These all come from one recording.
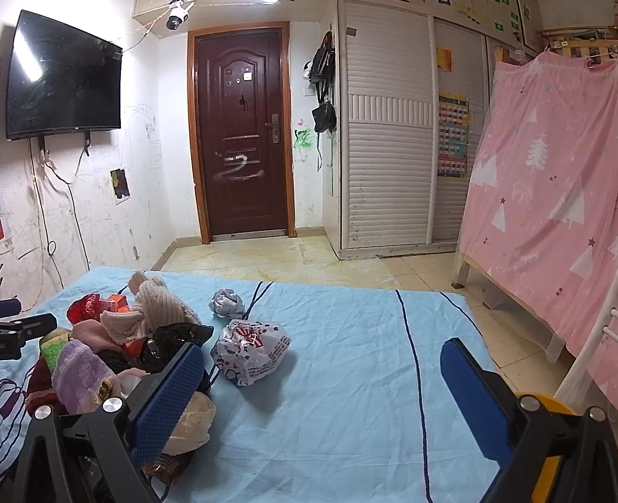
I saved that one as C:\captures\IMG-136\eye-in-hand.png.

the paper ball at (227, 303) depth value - 0.9 feet.
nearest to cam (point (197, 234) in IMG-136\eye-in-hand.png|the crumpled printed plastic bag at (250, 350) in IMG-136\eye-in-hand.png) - The crumpled printed plastic bag at (250, 350) in IMG-136\eye-in-hand.png.
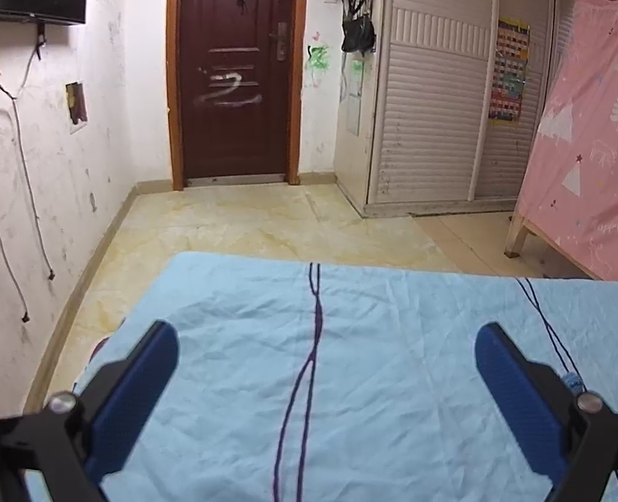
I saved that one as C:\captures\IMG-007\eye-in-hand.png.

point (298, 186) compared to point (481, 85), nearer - Point (481, 85).
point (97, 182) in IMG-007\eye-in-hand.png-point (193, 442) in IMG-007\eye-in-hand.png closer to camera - Point (193, 442) in IMG-007\eye-in-hand.png.
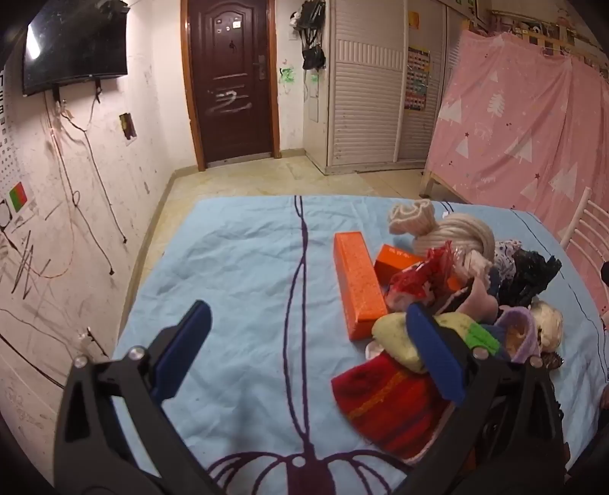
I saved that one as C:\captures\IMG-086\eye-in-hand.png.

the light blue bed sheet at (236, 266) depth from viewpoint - 0.7 feet.
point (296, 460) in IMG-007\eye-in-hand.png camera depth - 0.6 feet.
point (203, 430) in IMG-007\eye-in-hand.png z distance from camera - 0.6 feet.
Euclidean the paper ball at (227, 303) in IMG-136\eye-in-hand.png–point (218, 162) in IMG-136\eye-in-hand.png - 7.9 feet.
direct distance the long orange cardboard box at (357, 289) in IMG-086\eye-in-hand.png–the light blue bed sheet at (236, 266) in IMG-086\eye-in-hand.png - 0.4 feet.
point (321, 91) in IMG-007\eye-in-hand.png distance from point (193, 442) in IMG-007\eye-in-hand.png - 8.0 feet.
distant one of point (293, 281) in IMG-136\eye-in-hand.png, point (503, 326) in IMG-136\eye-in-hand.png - Point (293, 281) in IMG-136\eye-in-hand.png.
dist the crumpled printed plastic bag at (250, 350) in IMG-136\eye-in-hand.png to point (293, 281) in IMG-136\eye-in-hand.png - 5.6 feet.
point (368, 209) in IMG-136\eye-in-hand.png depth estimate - 6.8 feet.
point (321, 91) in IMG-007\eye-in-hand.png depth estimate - 7.5 feet.
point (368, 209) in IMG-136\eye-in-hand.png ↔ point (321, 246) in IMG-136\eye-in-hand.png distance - 1.9 feet.
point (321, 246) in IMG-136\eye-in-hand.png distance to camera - 8.0 feet.
